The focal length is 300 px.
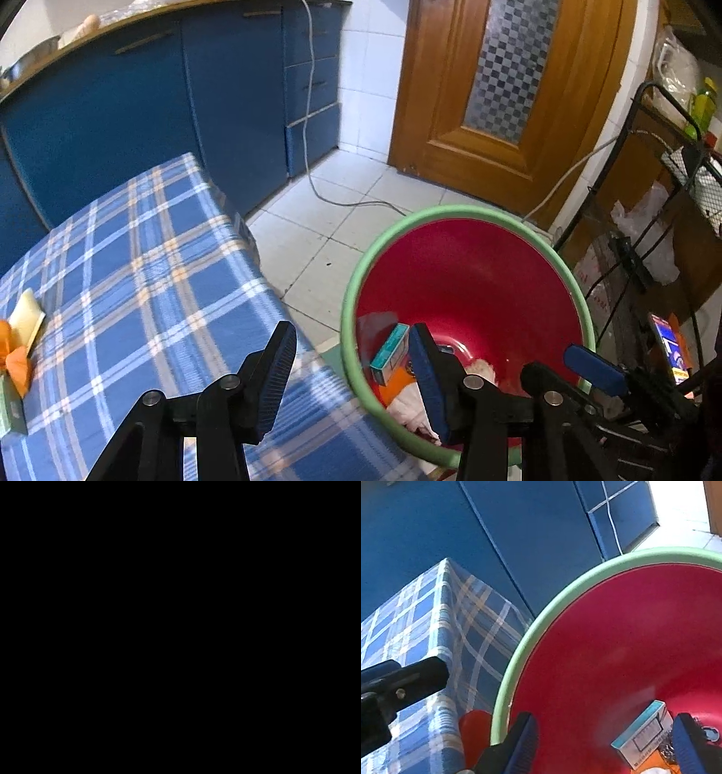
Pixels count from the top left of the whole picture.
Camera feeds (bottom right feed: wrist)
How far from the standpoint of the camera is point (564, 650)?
0.295 meters

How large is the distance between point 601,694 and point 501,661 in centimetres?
21.8

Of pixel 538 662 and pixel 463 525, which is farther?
pixel 463 525

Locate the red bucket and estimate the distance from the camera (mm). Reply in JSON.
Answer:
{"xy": [659, 631], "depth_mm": 296}

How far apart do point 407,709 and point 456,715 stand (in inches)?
2.11

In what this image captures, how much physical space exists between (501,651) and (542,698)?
0.240 meters

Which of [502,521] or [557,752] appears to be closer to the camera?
[557,752]

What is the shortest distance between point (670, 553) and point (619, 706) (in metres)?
0.210

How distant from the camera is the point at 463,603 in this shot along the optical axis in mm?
475

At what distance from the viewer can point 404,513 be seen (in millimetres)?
695

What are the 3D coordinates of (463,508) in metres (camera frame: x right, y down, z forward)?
(-0.235, -0.335, 0.788)

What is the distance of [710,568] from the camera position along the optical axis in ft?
0.680

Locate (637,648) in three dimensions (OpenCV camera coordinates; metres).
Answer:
(0.105, 0.023, 0.317)

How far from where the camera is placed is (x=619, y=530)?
1184mm

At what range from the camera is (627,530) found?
1207 mm

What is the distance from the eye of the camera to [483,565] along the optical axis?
2.914 ft

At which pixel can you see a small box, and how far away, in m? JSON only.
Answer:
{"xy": [643, 737], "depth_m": 0.354}

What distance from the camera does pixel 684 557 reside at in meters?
0.222

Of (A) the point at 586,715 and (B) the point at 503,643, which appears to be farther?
(B) the point at 503,643
